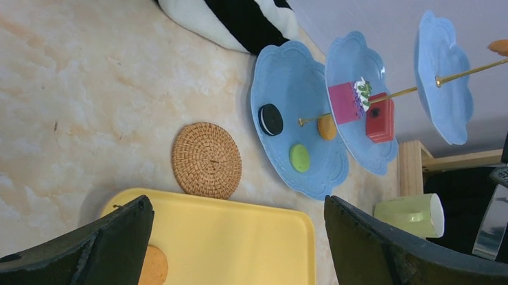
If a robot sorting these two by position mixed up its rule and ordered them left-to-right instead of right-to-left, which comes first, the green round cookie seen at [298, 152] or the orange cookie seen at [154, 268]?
the orange cookie
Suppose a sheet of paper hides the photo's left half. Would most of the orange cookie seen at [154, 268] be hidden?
yes
